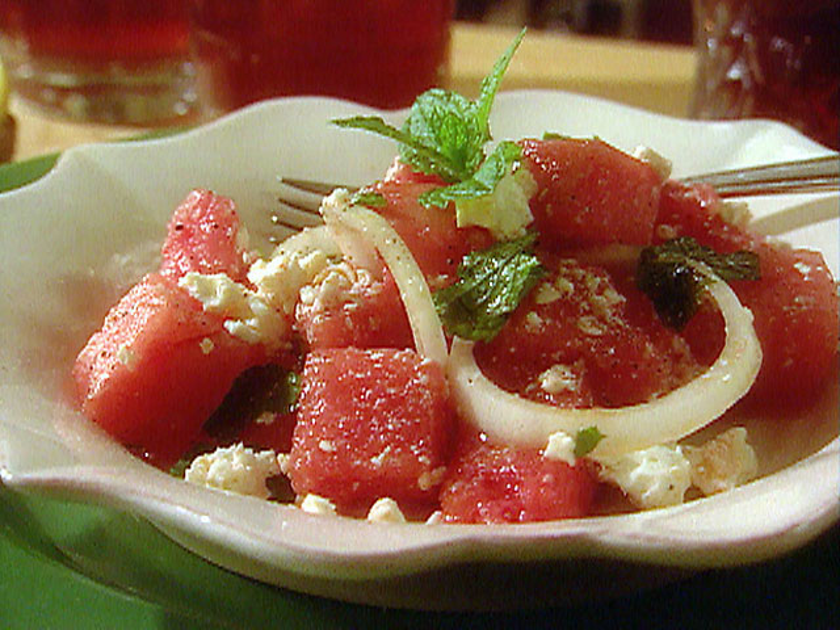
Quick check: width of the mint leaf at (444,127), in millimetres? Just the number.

19

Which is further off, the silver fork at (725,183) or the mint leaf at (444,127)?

silver fork

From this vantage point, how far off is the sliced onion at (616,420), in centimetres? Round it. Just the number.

29

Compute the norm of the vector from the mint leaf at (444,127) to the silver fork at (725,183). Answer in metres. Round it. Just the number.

0.09

